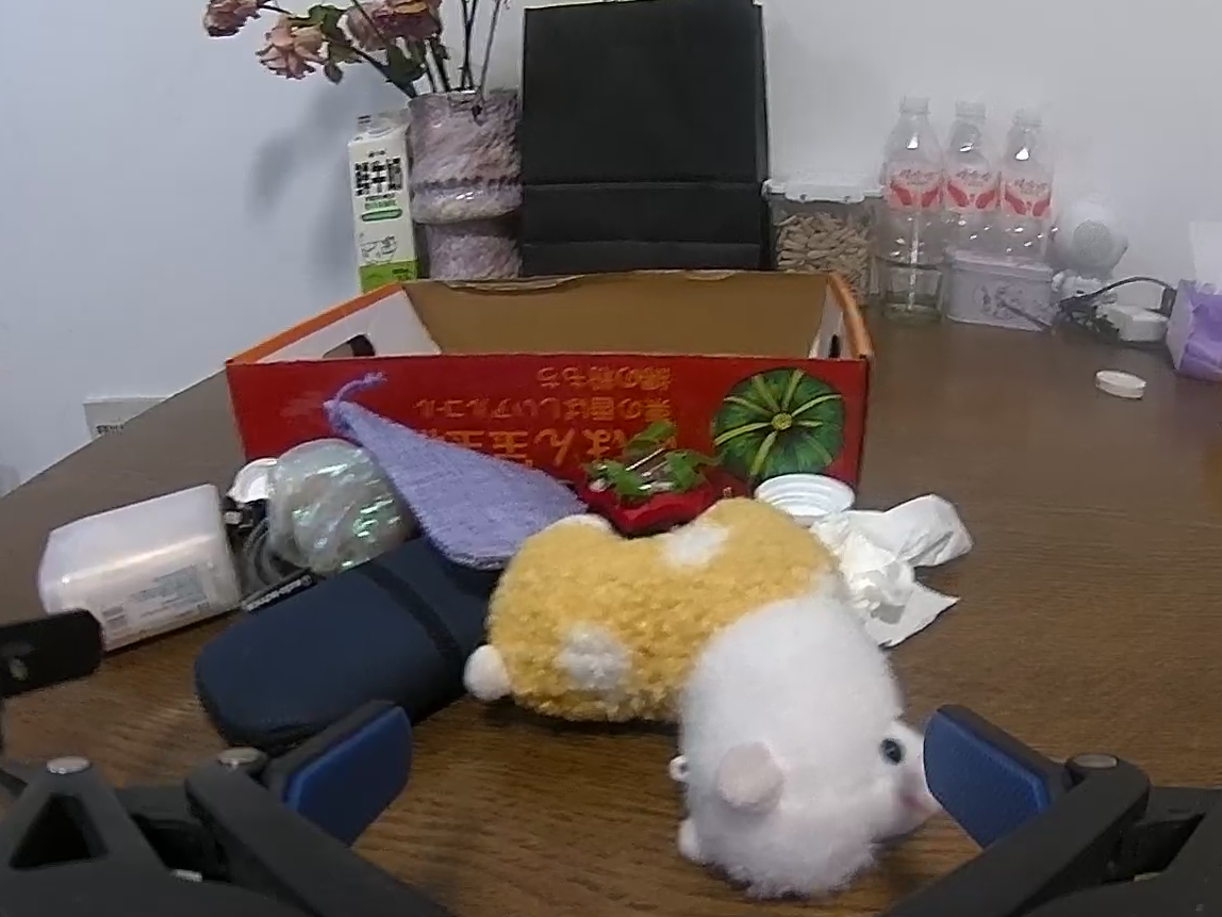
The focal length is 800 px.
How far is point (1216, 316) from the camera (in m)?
0.56
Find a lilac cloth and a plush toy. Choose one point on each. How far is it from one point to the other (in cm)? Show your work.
Lilac cloth: pixel (476, 505), depth: about 26.7 cm
Plush toy: pixel (600, 625), depth: about 21.5 cm
Difference in the image plane: about 5.9 cm
Depth difference = 26.7 - 21.5 = 5.2 cm
Straight-line distance = sqrt(difference in the image plane^2 + depth difference^2) = sqrt(5.9^2 + 5.2^2) = 7.9 cm
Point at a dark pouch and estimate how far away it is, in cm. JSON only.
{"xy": [393, 629], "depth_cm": 23.6}
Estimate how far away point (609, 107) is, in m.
0.73
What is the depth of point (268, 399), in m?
0.39
